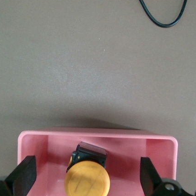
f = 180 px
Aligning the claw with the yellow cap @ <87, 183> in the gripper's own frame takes 0.001 m left and 0.010 m down.
